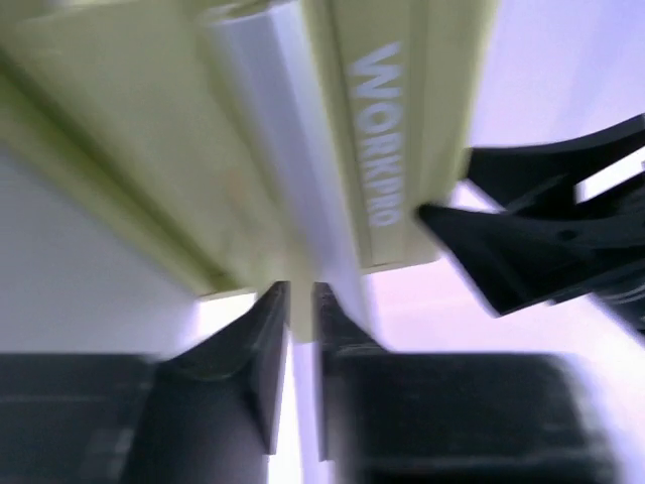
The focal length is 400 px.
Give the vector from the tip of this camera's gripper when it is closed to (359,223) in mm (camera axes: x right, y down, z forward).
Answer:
(35, -32, 120)

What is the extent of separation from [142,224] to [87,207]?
35 millimetres

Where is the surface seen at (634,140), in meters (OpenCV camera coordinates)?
(0.190, -0.063, 0.233)

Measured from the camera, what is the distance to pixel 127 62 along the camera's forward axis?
0.508 feet

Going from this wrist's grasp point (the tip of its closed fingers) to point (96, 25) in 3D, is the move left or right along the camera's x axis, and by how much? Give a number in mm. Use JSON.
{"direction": "left", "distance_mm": 75}

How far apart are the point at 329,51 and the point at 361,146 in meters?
0.06

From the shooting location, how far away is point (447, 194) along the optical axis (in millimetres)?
243

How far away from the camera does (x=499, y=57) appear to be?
522 millimetres

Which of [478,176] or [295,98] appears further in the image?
[478,176]

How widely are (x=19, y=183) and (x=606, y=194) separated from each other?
32.4 cm

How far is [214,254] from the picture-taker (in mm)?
282

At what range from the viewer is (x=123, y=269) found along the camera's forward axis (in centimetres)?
25.1

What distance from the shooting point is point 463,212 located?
231 mm

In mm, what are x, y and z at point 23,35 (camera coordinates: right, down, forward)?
(-106, -76, 143)

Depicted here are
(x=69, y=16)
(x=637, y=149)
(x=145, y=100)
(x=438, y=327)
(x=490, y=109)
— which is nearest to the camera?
(x=69, y=16)

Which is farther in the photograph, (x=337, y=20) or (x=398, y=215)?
(x=398, y=215)

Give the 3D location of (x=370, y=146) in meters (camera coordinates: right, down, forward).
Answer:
(0.028, -0.051, 0.203)

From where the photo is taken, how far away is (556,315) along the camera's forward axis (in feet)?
2.05

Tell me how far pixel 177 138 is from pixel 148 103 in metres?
0.02

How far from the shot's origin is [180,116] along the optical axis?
0.582 ft

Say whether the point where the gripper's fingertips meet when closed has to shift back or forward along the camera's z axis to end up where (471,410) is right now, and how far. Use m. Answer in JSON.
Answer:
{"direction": "back", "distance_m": 0.110}

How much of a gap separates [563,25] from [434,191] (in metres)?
0.43

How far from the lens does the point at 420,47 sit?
0.16 meters

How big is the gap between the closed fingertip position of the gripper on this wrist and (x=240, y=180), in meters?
0.09

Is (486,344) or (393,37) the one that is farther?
(486,344)

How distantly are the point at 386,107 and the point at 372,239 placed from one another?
0.12 meters

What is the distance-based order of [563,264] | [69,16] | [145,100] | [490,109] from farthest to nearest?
[490,109] > [563,264] > [145,100] > [69,16]
